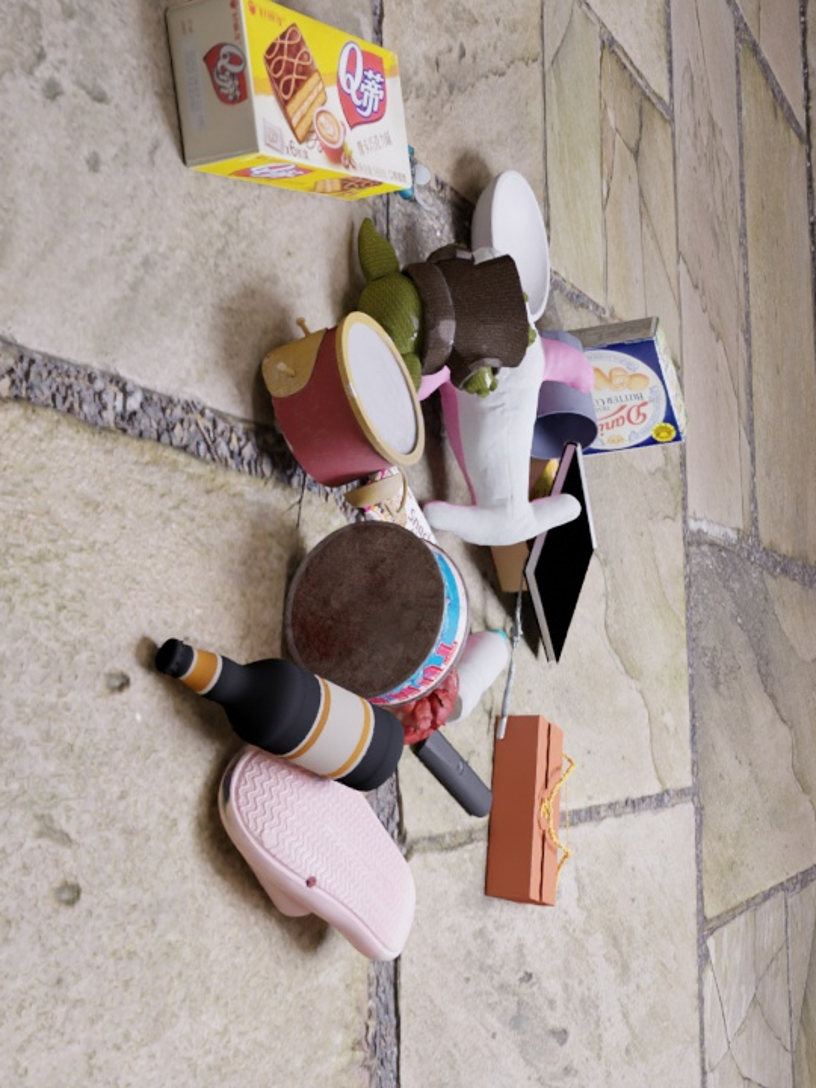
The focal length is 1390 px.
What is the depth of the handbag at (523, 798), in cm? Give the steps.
Opposite edges: (534, 715), (523, 903)
True size ≈ 18.4 cm
Size in pixels = sqrt((534 - 523)^2 + (903 - 715)^2) = 188 px
Distance = focal length * true size / size in pixels = 1390 * 18.4 / 188 = 136.0 cm
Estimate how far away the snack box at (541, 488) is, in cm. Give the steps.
Opposite edges: (540, 459), (501, 591)
True size ≈ 13.9 cm
Size in pixels = sqrt((540 - 501)^2 + (591 - 459)^2) = 138 px
Distance = focal length * true size / size in pixels = 1390 * 13.9 / 138 = 140.0 cm
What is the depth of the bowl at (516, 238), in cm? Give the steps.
Opposite edges: (502, 171), (533, 322)
True size ≈ 15.4 cm
Size in pixels = sqrt((533 - 502)^2 + (322 - 171)^2) = 154 px
Distance = focal length * true size / size in pixels = 1390 * 15.4 / 154 = 139.0 cm
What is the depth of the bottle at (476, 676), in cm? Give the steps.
Opposite edges: (493, 629), (451, 724)
True size ≈ 9.4 cm
Size in pixels = sqrt((493 - 451)^2 + (724 - 629)^2) = 104 px
Distance = focal length * true size / size in pixels = 1390 * 9.4 / 104 = 125.6 cm
